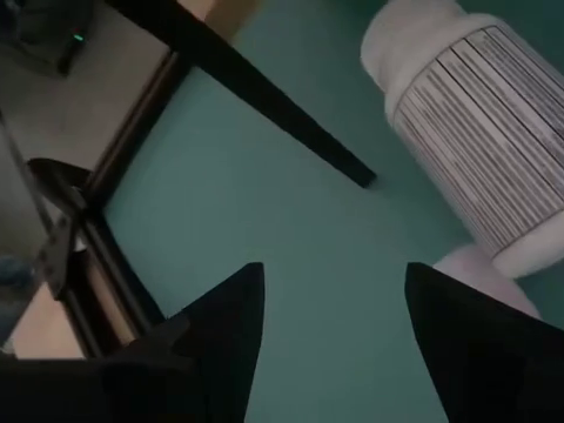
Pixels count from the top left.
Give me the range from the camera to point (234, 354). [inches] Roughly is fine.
About 3 in.
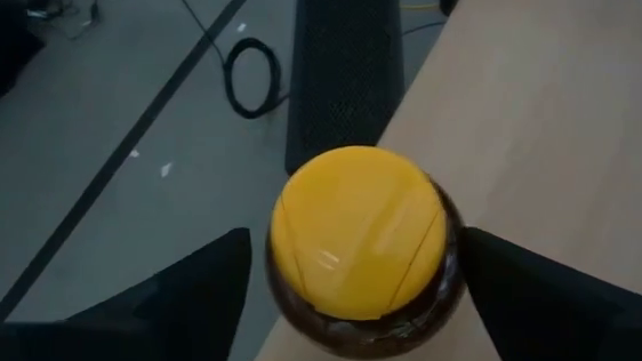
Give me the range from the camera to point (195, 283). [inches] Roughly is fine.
About 3 in.
